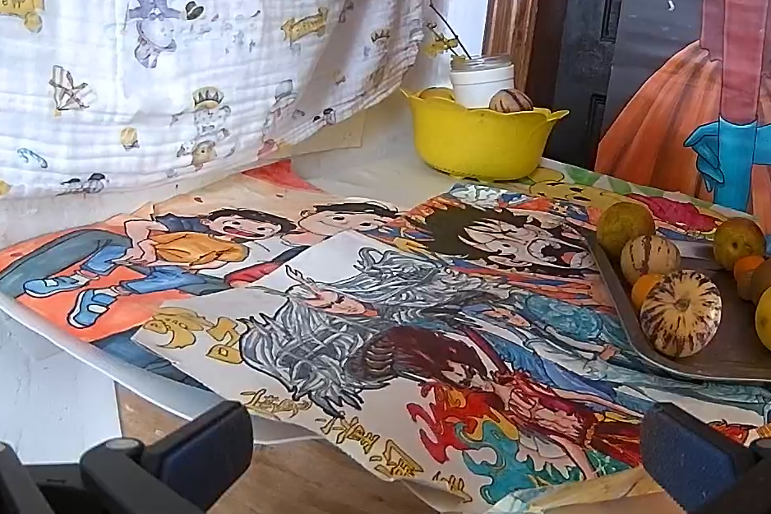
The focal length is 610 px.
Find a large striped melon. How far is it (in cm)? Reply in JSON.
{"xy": [679, 312], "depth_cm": 34.5}
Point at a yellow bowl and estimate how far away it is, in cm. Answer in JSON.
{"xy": [483, 141], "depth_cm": 73.6}
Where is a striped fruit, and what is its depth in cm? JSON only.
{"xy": [510, 99], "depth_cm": 71.3}
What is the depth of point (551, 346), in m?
0.36
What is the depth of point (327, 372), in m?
0.28
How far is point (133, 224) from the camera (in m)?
0.43
